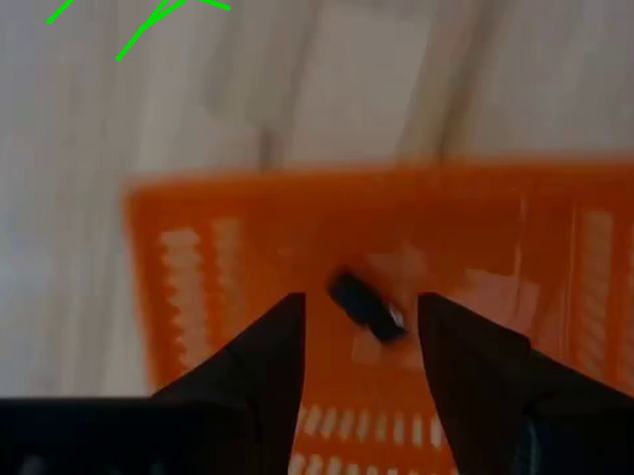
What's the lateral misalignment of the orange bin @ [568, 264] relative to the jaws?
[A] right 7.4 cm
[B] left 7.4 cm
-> A
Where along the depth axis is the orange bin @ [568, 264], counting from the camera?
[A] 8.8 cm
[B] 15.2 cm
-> B
